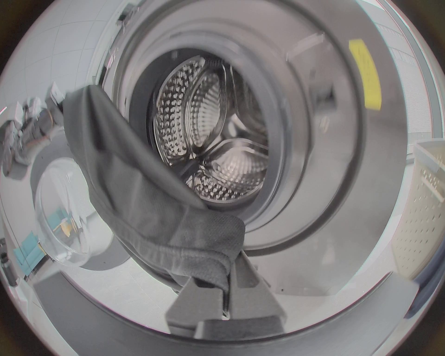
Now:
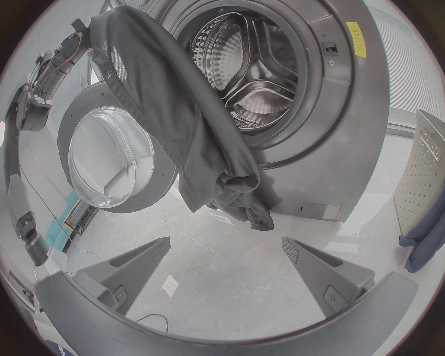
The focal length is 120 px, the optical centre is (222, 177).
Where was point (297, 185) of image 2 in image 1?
[275, 272]
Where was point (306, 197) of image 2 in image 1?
[288, 280]
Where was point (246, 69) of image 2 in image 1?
[222, 125]
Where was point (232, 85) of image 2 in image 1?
[209, 142]
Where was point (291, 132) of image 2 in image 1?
[261, 224]
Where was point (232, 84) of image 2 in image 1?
[208, 141]
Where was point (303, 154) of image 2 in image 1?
[278, 246]
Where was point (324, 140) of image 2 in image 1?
[308, 234]
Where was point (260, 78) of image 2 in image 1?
[237, 136]
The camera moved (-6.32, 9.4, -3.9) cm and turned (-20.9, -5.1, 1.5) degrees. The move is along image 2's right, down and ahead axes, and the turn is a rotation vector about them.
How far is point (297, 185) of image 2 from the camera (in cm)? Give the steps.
Match in image 1: (275, 272)
Lens distortion: too large to triangulate
Estimated depth: about 29.1 cm
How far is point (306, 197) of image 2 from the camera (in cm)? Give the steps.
Match in image 1: (288, 280)
Lens distortion: too large to triangulate
Estimated depth: about 30.1 cm
